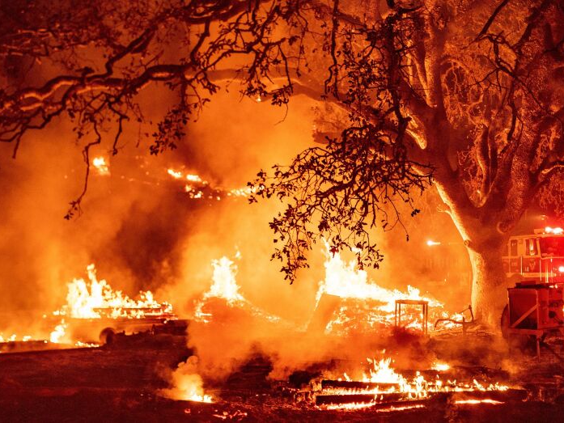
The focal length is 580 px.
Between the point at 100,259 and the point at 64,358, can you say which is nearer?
the point at 64,358

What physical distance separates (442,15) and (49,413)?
11.1 meters

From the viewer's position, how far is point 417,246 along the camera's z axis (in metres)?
25.7

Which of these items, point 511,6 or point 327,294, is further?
point 327,294

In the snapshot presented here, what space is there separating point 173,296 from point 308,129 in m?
8.65

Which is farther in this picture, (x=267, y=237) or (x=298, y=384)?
(x=267, y=237)

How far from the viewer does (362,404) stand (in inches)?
343

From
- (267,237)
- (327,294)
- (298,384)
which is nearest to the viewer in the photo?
(298,384)

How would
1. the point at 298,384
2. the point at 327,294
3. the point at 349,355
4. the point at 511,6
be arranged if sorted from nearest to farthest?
the point at 298,384
the point at 349,355
the point at 511,6
the point at 327,294

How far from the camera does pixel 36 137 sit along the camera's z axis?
1904 centimetres

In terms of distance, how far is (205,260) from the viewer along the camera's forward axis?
79.3 feet

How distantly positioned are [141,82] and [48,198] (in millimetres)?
13791

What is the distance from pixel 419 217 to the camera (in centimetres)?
2291

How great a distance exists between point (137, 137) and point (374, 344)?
1527cm

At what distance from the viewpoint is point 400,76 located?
23.2 ft

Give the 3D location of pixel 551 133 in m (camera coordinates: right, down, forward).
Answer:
(7.39, -2.13, 15.65)

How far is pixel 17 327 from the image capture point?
1644cm

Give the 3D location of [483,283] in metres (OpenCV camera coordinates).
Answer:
(4.95, 1.77, 14.08)

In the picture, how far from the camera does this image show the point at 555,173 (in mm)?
14874

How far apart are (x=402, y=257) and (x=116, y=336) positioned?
14599 millimetres

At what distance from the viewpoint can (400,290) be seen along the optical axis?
23.8 metres

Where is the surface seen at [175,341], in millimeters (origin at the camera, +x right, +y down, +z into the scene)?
(-2503, 3059, 13692)

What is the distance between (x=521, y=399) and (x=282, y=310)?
15.3m
